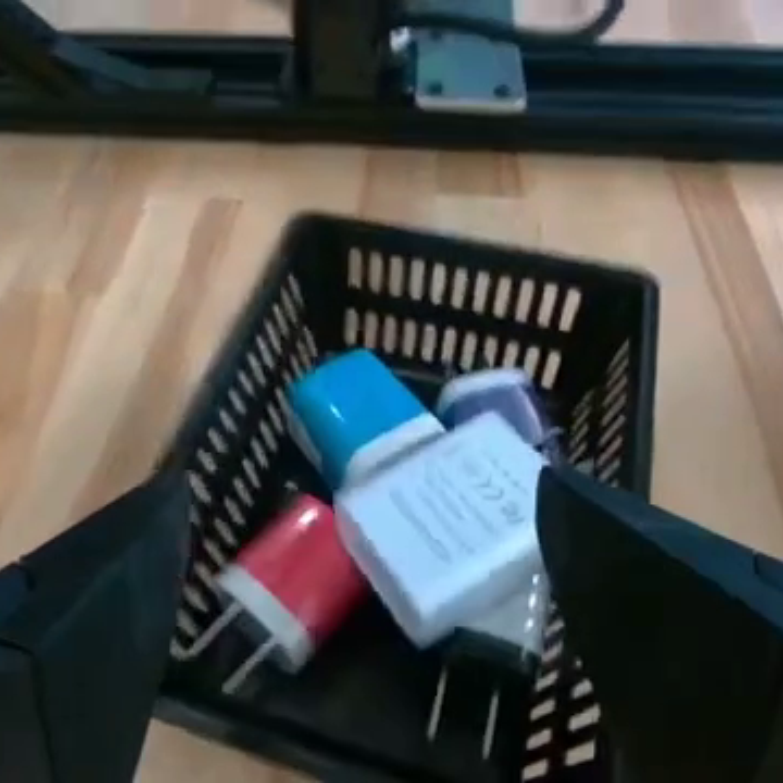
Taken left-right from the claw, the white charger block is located 0.024 m right.
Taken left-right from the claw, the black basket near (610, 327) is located 0.081 m right.
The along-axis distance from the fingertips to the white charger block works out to 0.049 m.
